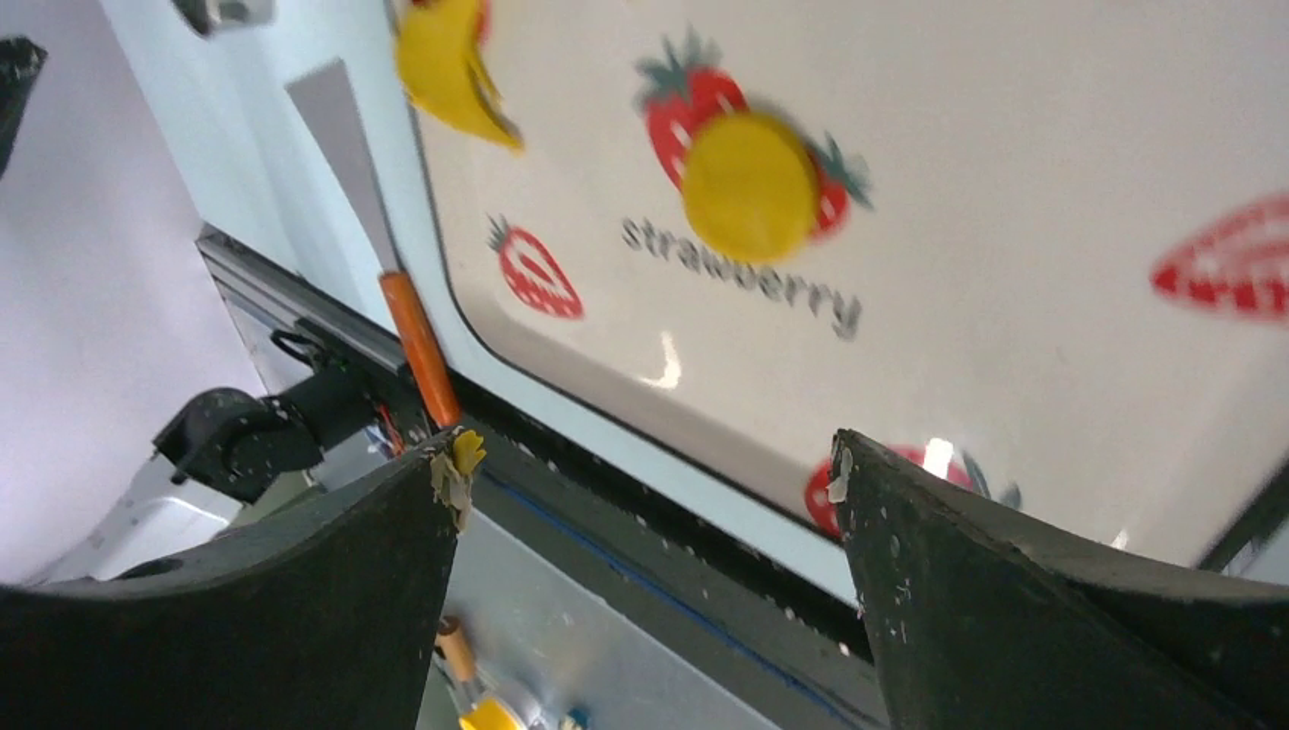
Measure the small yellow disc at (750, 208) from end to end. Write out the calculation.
Actual size ≈ 5.3 cm
Edges: (750, 113), (750, 262)
Size in the image = 262 − 113 = 149 px
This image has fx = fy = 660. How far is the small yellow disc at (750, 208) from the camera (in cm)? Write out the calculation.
Depth = focal length × actual size ÷ size in the image = 660 × 5.3 ÷ 149 = 23.5 cm
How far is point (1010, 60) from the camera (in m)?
0.17
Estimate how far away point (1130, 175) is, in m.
0.16
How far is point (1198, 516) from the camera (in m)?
0.19
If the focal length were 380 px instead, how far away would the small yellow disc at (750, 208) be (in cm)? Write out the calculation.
Depth = focal length × actual size ÷ size in the image = 380 × 5.3 ÷ 149 = 13.5 cm
